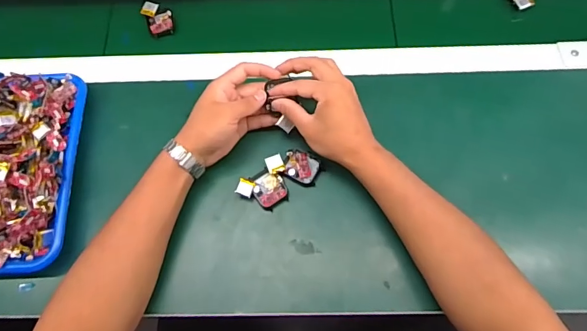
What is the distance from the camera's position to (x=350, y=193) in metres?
0.481

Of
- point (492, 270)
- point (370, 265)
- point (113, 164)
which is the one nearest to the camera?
point (492, 270)

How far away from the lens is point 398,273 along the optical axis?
0.446 meters

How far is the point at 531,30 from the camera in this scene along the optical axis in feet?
1.870

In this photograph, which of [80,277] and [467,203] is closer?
[80,277]

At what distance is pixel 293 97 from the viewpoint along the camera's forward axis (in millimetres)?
463

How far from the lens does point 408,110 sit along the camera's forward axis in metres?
0.530

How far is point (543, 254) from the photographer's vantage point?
0.455 m

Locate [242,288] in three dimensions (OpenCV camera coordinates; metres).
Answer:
(-0.056, 0.135, 0.450)

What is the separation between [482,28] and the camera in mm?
588

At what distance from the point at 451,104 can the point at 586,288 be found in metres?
0.253

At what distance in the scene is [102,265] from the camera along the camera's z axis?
1.322 ft

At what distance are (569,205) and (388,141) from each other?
0.711ft

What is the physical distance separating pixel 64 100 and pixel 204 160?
20.2 cm

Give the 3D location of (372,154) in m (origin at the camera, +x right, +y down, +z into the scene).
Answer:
(0.083, -0.012, 0.431)

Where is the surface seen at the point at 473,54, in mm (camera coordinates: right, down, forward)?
(245, -151, 555)

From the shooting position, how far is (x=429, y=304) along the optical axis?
1.398 ft

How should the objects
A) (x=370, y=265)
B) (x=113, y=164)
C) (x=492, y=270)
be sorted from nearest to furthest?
(x=492, y=270)
(x=370, y=265)
(x=113, y=164)

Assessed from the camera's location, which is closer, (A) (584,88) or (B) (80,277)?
(B) (80,277)

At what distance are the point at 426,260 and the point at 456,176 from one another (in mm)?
142

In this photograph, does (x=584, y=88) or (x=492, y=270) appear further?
(x=584, y=88)

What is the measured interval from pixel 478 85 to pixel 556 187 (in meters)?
0.153

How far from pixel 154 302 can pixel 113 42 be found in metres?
0.358
